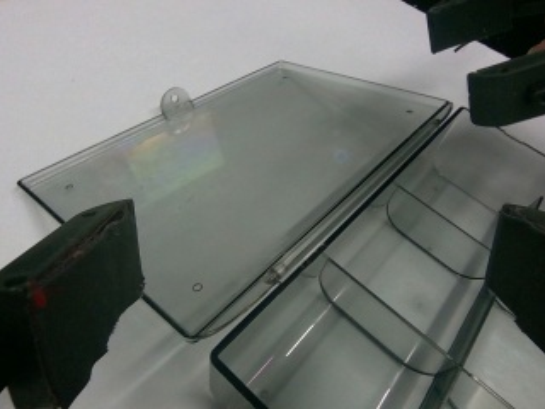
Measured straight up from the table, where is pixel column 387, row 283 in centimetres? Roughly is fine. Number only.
0
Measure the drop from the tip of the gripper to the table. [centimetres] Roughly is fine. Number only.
6
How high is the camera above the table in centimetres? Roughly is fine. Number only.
15
